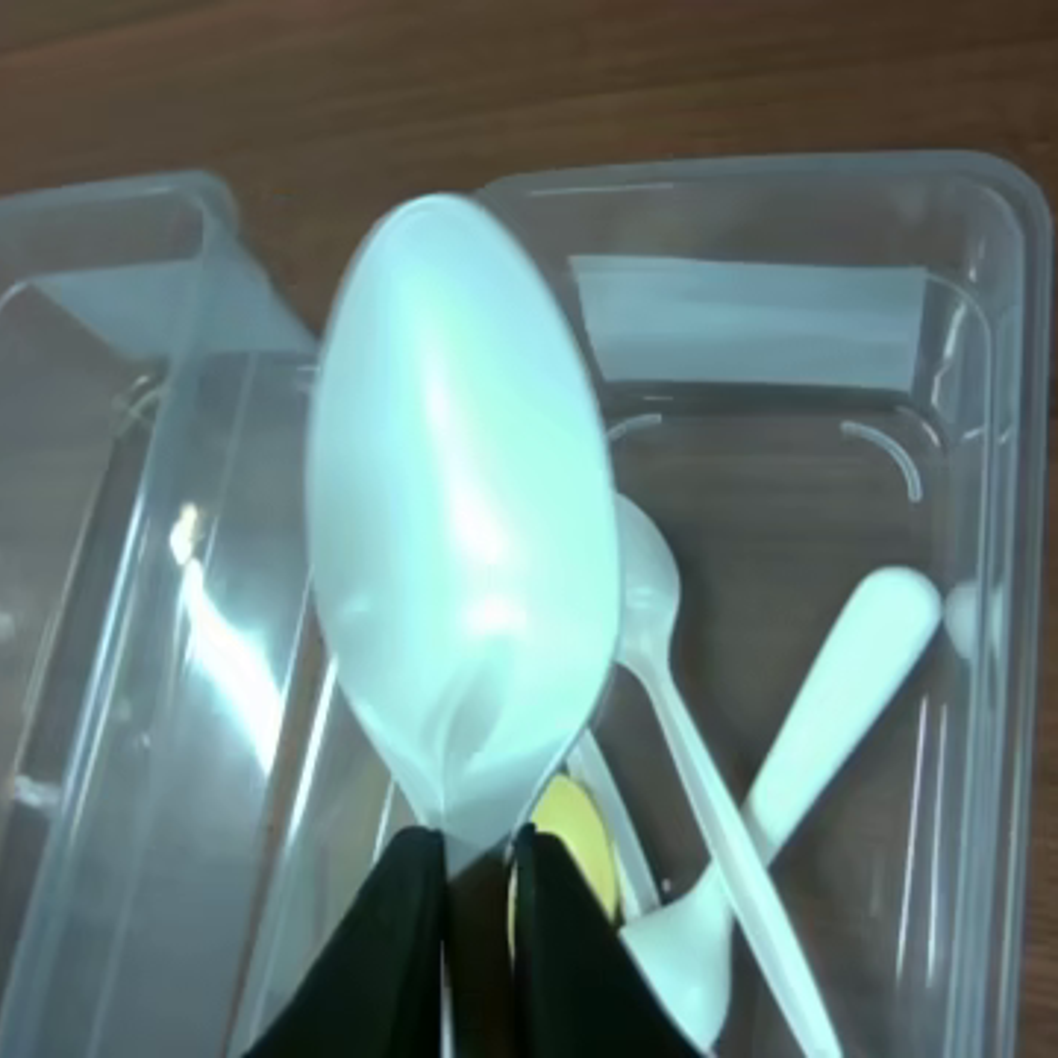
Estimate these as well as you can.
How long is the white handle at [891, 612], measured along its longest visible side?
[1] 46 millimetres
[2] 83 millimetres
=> [2]
